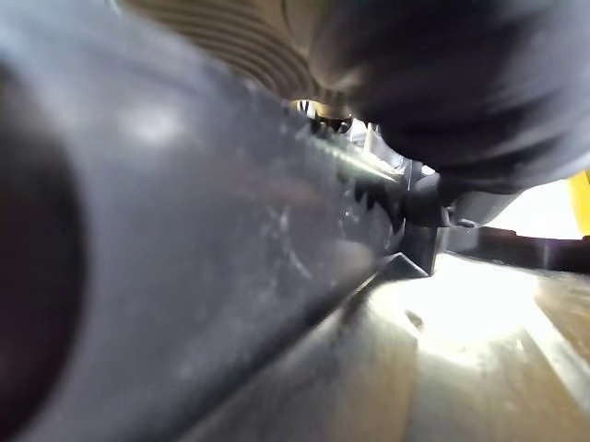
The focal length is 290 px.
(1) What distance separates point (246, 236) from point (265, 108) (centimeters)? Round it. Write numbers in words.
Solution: Three centimetres.
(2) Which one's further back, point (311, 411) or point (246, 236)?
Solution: Point (246, 236).
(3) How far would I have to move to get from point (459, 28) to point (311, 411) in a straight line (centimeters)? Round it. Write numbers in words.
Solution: Nine centimetres.
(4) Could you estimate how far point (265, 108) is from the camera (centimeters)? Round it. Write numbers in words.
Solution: Eight centimetres.
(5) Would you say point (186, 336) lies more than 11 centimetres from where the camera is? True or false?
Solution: False.
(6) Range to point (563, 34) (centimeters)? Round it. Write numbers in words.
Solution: Seven centimetres.
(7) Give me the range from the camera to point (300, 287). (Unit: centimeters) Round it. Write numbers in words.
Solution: Nine centimetres.
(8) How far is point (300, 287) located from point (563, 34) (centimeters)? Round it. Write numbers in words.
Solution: Nine centimetres.
